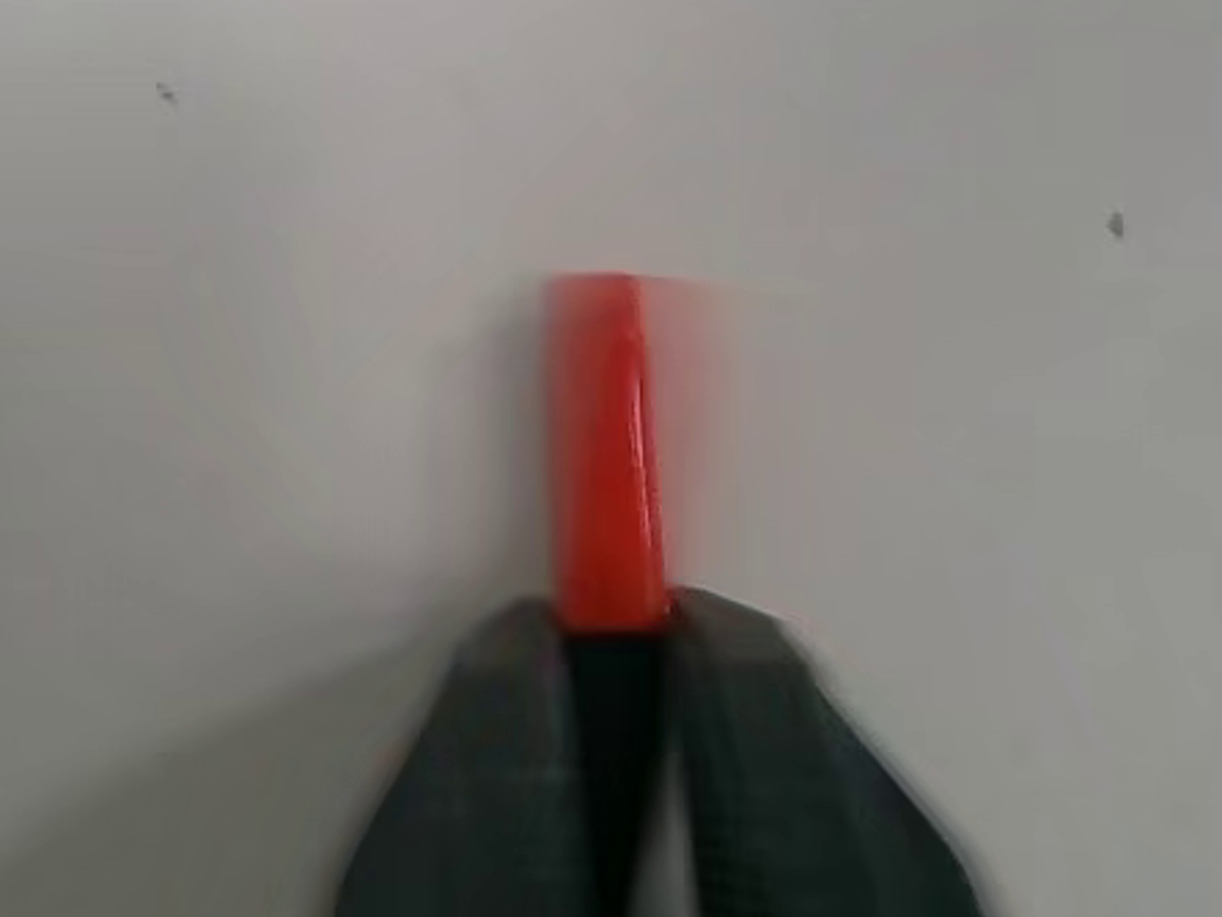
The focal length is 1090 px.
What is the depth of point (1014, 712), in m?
0.094
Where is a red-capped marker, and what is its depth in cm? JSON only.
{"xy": [597, 366], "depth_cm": 9.8}
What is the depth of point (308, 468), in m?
0.099
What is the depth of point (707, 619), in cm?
8.9
